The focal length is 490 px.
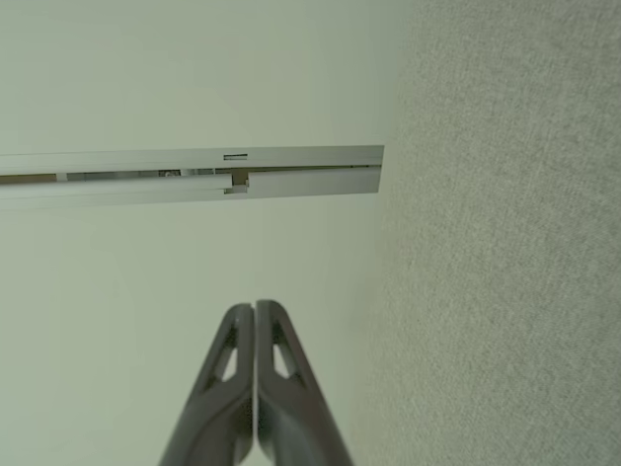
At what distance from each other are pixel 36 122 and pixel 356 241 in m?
0.512

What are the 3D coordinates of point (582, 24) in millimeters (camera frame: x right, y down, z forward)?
(95, -73, 192)

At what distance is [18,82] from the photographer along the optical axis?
625mm

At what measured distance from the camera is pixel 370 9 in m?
0.665

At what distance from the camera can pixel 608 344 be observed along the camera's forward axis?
17.9 centimetres

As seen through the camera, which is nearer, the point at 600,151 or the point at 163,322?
the point at 600,151

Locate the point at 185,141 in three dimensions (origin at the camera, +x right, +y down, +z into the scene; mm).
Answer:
(-179, -131, 699)

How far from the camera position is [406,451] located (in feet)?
1.156

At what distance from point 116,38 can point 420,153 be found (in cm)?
47.7

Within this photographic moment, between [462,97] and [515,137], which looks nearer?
[515,137]

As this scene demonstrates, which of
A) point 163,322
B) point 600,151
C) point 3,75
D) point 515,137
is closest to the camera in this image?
point 600,151

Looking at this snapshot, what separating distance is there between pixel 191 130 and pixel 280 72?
0.146 metres

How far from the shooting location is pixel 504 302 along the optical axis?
9.31 inches

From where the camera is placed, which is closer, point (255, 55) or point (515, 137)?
point (515, 137)

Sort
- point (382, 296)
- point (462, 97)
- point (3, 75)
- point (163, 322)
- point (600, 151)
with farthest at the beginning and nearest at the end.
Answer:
1. point (163, 322)
2. point (3, 75)
3. point (382, 296)
4. point (462, 97)
5. point (600, 151)

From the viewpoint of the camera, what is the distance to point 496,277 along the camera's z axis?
241mm

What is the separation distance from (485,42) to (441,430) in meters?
0.211

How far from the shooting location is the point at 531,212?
218 millimetres

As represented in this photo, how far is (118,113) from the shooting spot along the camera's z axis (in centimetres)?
66.7

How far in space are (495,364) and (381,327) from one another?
17.4 cm

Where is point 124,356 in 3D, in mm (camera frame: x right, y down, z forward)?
(-334, 224, 840)

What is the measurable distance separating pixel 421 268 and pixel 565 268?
5.23 inches

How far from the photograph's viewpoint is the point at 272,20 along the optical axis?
2.135 feet
